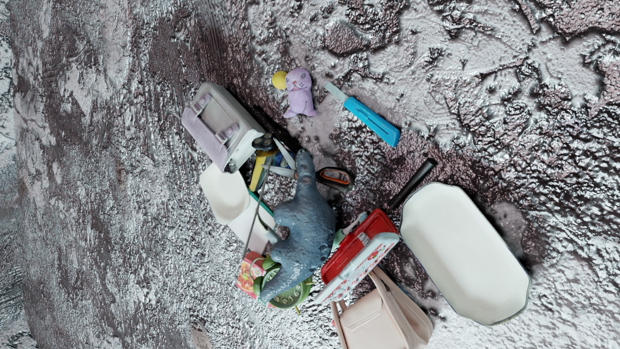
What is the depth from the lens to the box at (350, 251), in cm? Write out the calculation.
Edges: (391, 221), (311, 303)
Physical size across the view ≈ 22.7 cm
Apparent size = √((391 − 311)² + (303 − 221)²) = 115 px
Focal length ≈ 440 px
Distance = focal length × physical size / apparent size = 440 × 22.7 / 115 = 86.9 cm
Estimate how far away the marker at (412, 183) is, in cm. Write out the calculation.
Edges: (433, 159), (389, 208)
Physical size across the view ≈ 12.5 cm
Apparent size = √((433 − 389)² + (208 − 159)²) = 66 px
Distance = focal length × physical size / apparent size = 440 × 12.5 / 66 = 83.3 cm
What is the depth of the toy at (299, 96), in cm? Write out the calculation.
Edges: (299, 67), (299, 113)
Physical size across the view ≈ 10.0 cm
Apparent size = 113 − 67 = 46 px
Distance = focal length × physical size / apparent size = 440 × 10.0 / 46 = 95.7 cm
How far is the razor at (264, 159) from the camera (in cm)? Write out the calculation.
Edges: (264, 134), (259, 188)
Physical size across the view ≈ 13.4 cm
Apparent size = √((264 − 259)² + (188 − 134)²) = 54 px
Distance = focal length × physical size / apparent size = 440 × 13.4 / 54 = 109.2 cm
